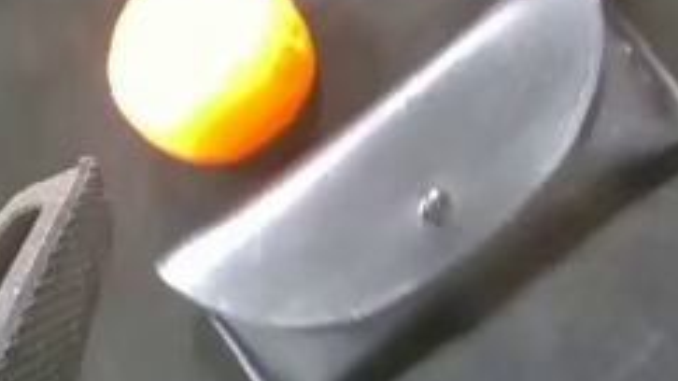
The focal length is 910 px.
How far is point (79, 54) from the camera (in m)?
0.422
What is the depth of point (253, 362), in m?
0.313
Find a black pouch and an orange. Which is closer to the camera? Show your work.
Black pouch: at (544, 113), depth ≈ 27.0 cm
Orange: at (214, 54), depth ≈ 31.8 cm
Comparison: 27.0 < 31.8
Answer: black pouch
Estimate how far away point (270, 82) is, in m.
0.324
